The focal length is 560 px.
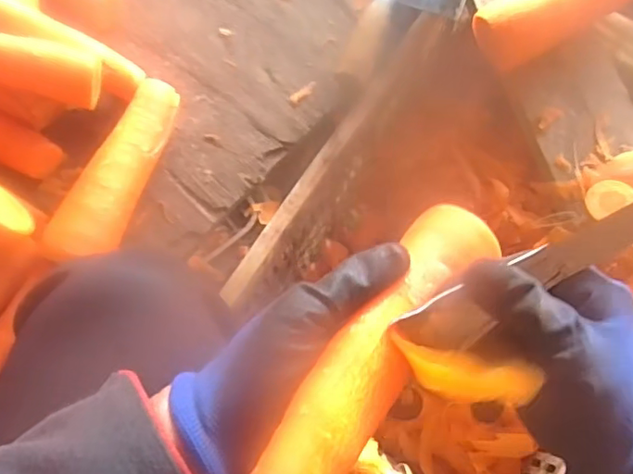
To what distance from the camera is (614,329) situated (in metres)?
0.26

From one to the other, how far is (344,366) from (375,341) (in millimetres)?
21

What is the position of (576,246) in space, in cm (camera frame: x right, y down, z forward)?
(13.6, 0.5, 28.2)

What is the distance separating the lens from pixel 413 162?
627 millimetres

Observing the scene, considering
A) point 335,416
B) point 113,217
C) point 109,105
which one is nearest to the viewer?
point 335,416

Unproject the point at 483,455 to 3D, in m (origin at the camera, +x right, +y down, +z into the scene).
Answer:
(0.169, 0.221, 0.540)

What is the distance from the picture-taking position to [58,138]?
515 millimetres

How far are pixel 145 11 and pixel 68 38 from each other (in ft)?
0.30

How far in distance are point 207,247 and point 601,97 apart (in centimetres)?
38.9

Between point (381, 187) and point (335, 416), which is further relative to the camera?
point (381, 187)

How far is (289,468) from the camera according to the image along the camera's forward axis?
0.24 metres

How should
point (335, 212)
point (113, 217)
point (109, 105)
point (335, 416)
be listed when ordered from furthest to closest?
point (335, 212)
point (109, 105)
point (113, 217)
point (335, 416)

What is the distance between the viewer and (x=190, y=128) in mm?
537

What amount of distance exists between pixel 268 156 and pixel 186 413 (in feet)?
0.98

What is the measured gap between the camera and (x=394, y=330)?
283 millimetres

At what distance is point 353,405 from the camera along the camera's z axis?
0.26m

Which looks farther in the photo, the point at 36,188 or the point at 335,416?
the point at 36,188

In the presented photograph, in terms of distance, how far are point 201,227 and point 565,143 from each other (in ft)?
1.12

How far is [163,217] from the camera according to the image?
0.51 meters

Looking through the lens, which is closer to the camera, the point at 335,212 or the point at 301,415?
the point at 301,415

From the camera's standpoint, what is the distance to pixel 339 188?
607 mm

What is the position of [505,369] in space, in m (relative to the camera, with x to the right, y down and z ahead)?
(0.081, 0.057, 0.229)

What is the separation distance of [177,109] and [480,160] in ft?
1.18
